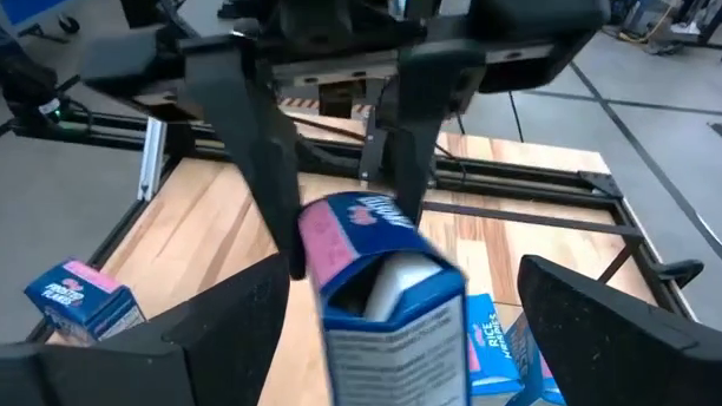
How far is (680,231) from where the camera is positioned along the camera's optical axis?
6.225ft

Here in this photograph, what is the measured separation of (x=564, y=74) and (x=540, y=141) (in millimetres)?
1275

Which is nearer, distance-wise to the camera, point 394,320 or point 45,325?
point 394,320

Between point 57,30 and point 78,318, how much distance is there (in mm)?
3438

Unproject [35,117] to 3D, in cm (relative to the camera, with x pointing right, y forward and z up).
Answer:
(-52.4, 62.3, 13.8)

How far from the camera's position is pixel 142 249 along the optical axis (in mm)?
501

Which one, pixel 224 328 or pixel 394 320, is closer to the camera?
pixel 224 328

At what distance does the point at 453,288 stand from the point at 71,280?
1.138 feet

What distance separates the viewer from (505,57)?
14.9 centimetres

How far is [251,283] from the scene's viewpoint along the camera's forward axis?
8.2 centimetres

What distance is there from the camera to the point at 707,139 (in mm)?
2642

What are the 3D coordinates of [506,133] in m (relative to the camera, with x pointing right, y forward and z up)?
(0.942, 2.449, 0.445)

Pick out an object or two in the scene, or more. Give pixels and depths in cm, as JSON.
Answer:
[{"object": "blue cereal box", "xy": [384, 301], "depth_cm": 9.3}]

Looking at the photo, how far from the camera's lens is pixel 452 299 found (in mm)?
95

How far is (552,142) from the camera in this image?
2.44 metres

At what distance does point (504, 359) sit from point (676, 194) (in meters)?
2.55

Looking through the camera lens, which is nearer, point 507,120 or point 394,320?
point 394,320

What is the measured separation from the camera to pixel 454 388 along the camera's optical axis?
0.10 m
